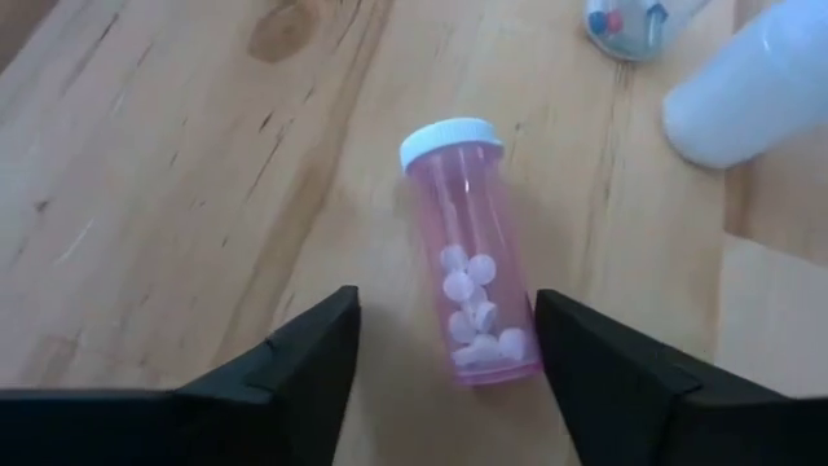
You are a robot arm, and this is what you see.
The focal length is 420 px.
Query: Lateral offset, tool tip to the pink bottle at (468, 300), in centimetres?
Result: 0.3 to the right
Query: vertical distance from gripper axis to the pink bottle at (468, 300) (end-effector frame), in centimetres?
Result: 0.5 up
